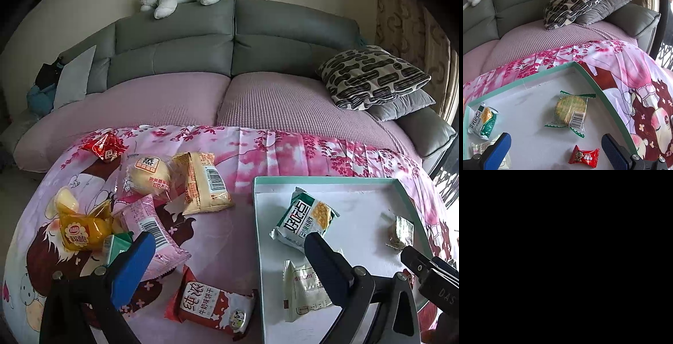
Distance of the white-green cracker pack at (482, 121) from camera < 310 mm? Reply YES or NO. YES.
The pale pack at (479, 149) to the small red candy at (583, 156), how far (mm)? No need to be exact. Estimated: 179 mm.
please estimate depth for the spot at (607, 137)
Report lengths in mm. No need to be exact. Roughly 90 mm.
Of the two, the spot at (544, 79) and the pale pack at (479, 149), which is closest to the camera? The pale pack at (479, 149), by the look of it.
